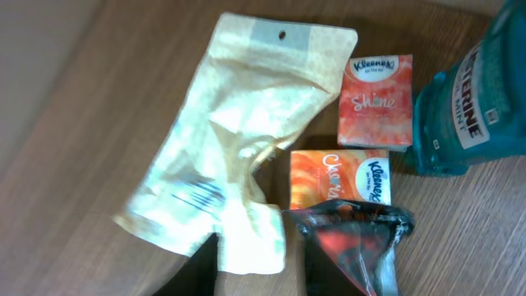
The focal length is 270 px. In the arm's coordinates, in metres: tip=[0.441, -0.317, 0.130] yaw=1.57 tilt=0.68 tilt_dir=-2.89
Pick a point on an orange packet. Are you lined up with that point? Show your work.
Orange packet: pixel (333, 173)
Where the gripper would land if lowered straight down: (292, 224)
Error right in the picture ≈ 0.034 m
Error up in the picture ≈ 0.039 m
Picture right, in the arm's axes = (cos(yaw), sin(yaw)) = (cos(1.57), sin(1.57)) = (0.001, 1.000)
Picture up, in the arm's axes = (-sin(yaw), cos(yaw)) = (-1.000, 0.001)
Move = error right · picture right + error up · picture up = 0.034 · (0.001, 1.000) + 0.039 · (-1.000, 0.001) = (-0.039, 0.034) m
Target = tip + move = (0.441, -0.317) + (-0.039, 0.034) = (0.402, -0.283) m
Length of the move = √((-0.039)² + 0.034²) = 0.052 m
Lined up (within 0.02 m)? 0.052 ≥ 0.02, so no
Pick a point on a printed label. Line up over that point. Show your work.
Printed label: pixel (470, 126)
Where the gripper would land if lowered straight down: (292, 224)
Error right in the picture ≈ 0.100 m
Error up in the picture ≈ 0.055 m
Picture right, in the arm's axes = (cos(yaw), sin(yaw)) = (cos(1.57), sin(1.57)) = (0.001, 1.000)
Picture up, in the arm's axes = (-sin(yaw), cos(yaw)) = (-1.000, 0.001)
Move = error right · picture right + error up · picture up = 0.100 · (0.001, 1.000) + 0.055 · (-1.000, 0.001) = (-0.055, 0.100) m
Target = tip + move = (0.441, -0.317) + (-0.055, 0.100) = (0.386, -0.217) m
Length of the move = √((-0.055)² + 0.100²) = 0.114 m
Already lined up (within 0.02 m)? 0.114 ≥ 0.02, so no
